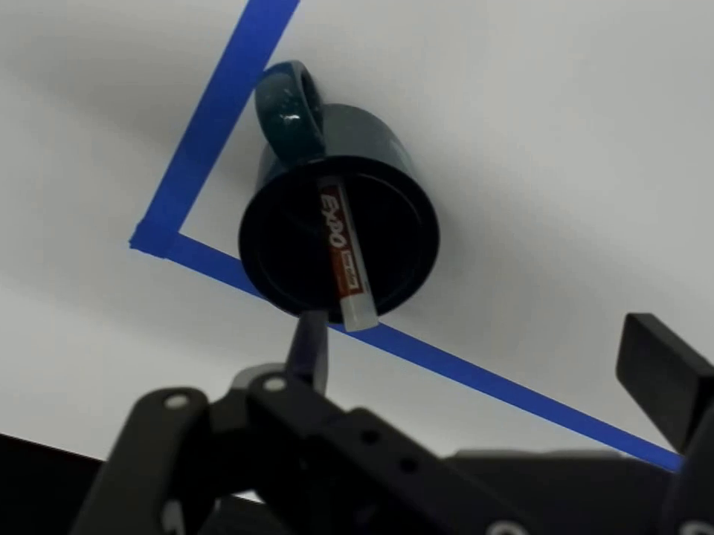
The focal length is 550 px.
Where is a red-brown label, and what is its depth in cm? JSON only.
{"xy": [332, 206], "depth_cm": 30.5}
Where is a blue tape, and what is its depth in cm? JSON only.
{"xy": [158, 238], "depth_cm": 37.2}
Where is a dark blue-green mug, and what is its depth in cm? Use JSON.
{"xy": [329, 140], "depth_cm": 27.5}
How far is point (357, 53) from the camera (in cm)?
31.6
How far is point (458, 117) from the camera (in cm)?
34.3
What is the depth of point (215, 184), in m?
0.35
